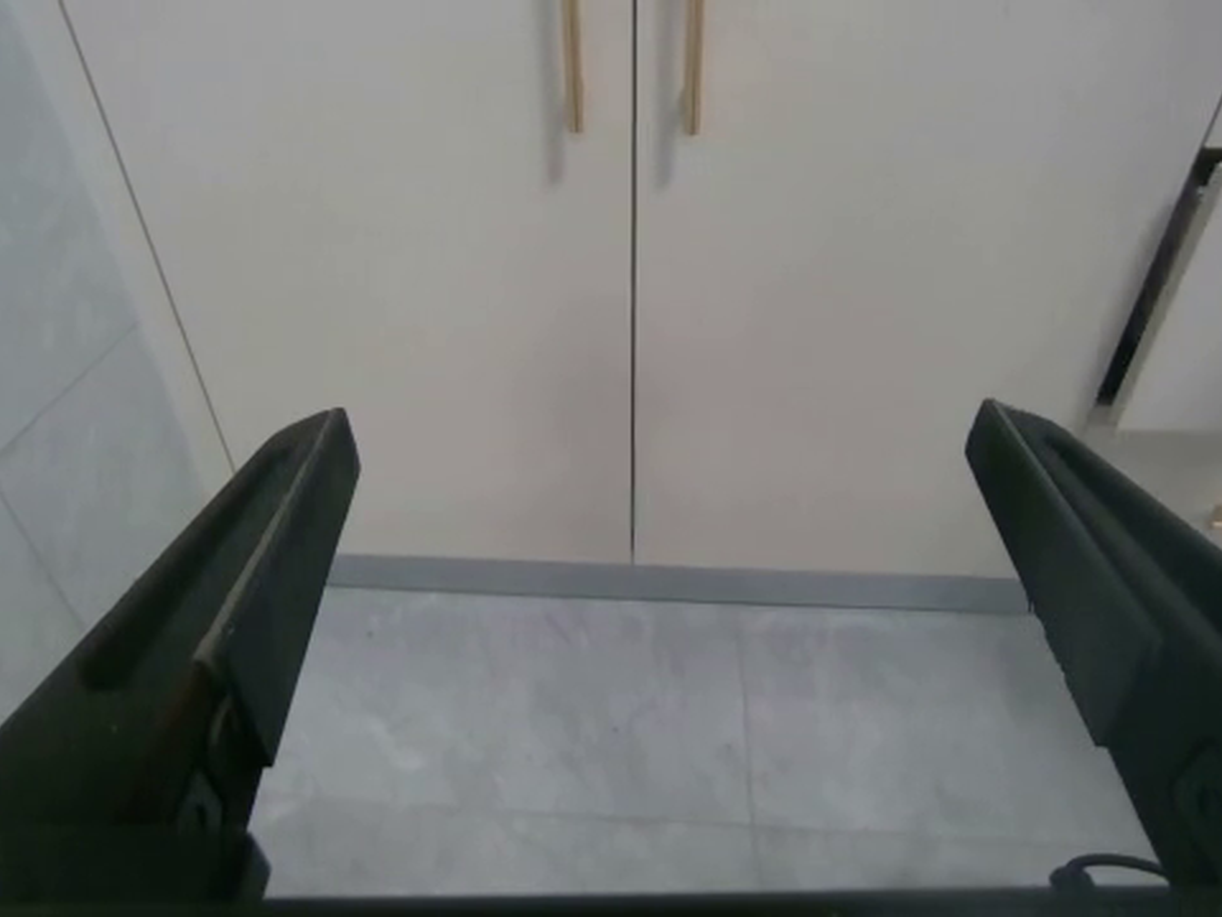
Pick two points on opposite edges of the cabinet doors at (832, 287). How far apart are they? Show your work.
Physical size: about 40.3 cm
Opposite edges: (640, 287), (1136, 287)
Size in the image = 1136 - 640 = 496 px
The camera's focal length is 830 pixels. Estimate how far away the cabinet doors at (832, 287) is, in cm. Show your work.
Distance = focal length * physical size / size in the image = 830 * 40.3 / 496 = 67.4 cm
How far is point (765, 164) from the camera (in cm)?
62.2
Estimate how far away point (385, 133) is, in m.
0.627
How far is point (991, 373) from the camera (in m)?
0.726
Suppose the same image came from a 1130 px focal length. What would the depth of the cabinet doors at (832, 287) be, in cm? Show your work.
Distance = focal length * physical size / size in the image = 1130 * 40.3 / 496 = 91.8 cm
